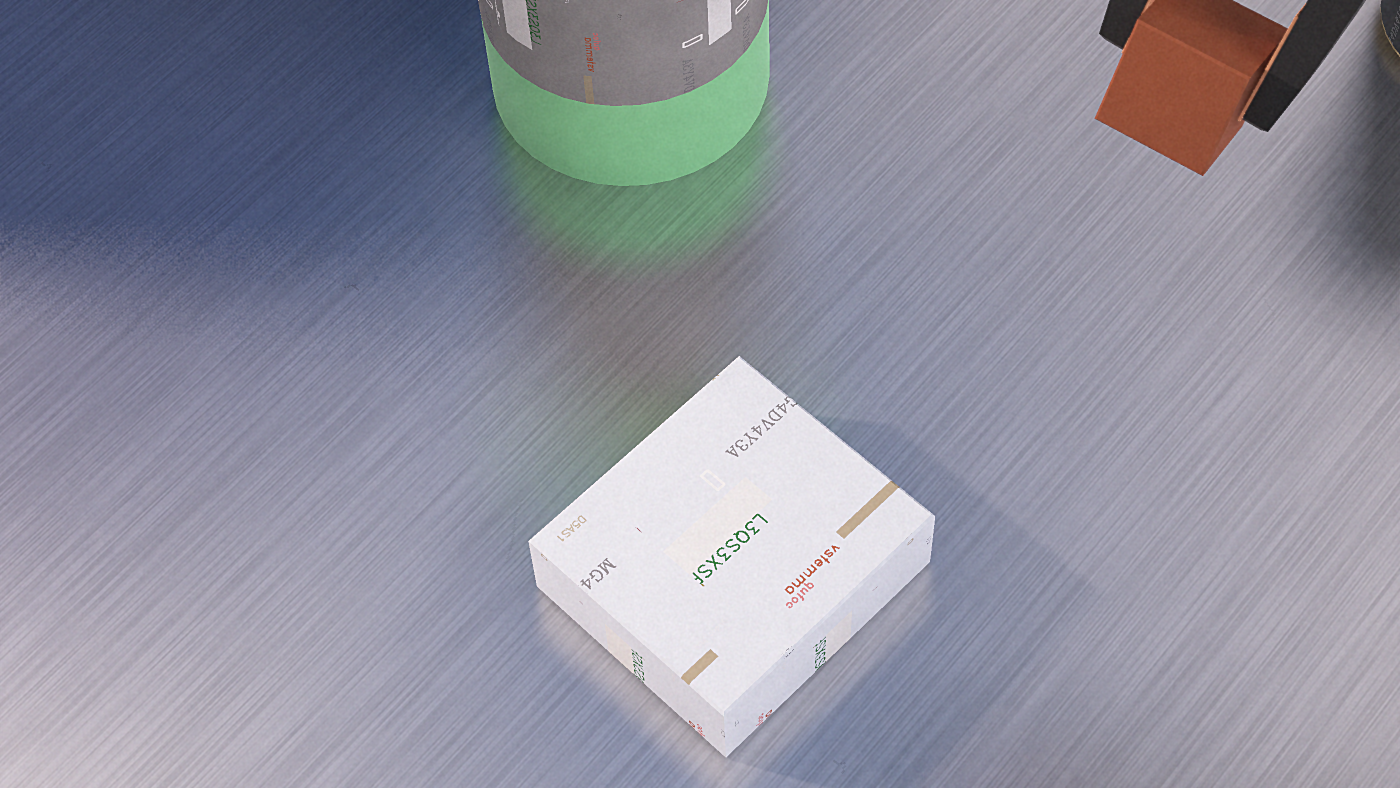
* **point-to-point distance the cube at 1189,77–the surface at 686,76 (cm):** 25.8
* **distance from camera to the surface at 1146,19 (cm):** 48.3
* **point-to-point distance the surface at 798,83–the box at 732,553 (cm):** 18.5
